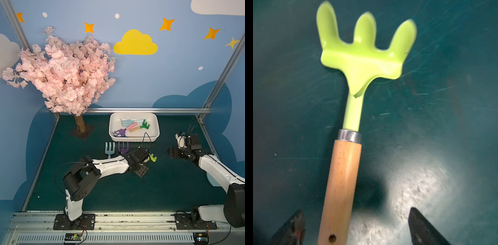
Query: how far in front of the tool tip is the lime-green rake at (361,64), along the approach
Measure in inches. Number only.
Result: 2.6
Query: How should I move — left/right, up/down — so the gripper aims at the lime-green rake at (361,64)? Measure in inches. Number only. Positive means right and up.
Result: 0.2, 3.2
